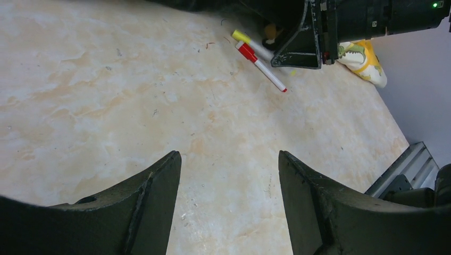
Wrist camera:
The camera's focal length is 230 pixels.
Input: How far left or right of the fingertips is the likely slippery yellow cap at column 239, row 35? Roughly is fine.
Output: right: 15 mm
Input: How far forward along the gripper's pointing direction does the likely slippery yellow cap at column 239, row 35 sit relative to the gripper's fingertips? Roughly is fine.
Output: roughly 269 mm
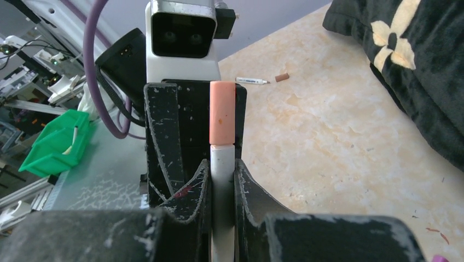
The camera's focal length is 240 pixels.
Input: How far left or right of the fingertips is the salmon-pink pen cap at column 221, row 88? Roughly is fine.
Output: left: 1 mm
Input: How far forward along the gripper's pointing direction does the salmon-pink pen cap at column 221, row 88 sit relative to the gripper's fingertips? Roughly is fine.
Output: roughly 6 mm
